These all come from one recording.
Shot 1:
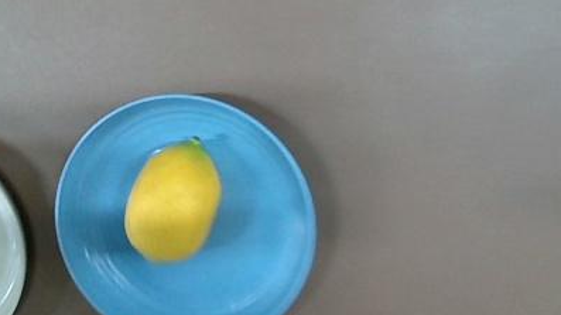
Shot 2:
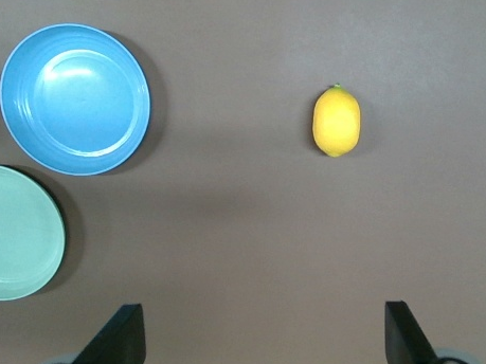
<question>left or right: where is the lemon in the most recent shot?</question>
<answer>Right.</answer>
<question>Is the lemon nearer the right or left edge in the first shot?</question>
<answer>Left.</answer>
